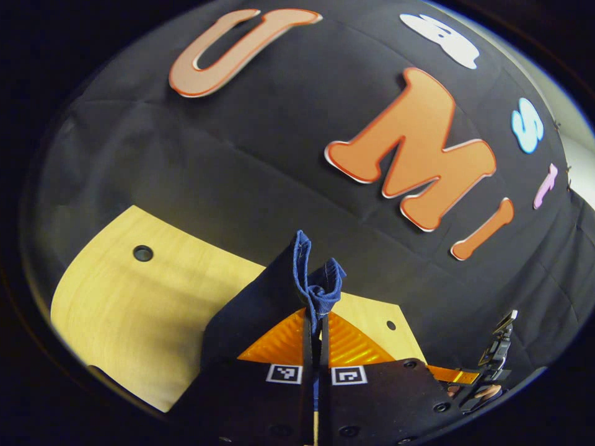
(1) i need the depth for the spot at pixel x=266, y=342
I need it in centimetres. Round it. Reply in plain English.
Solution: The distance from the camera to the spot at pixel x=266, y=342 is 9 cm.
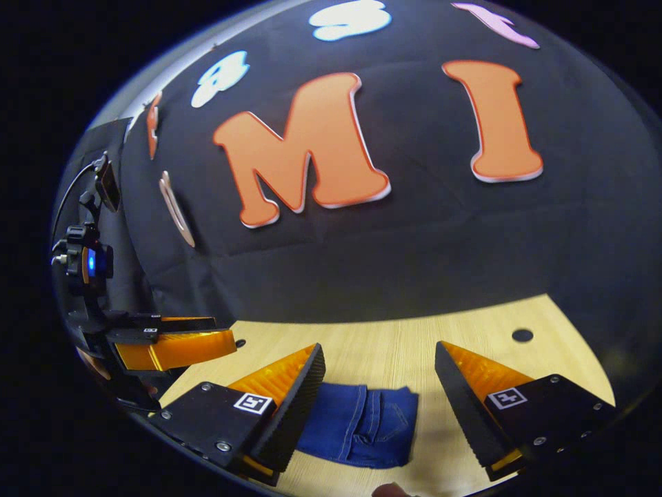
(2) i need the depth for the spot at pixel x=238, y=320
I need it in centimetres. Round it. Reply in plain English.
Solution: The distance from the camera to the spot at pixel x=238, y=320 is 83 cm.
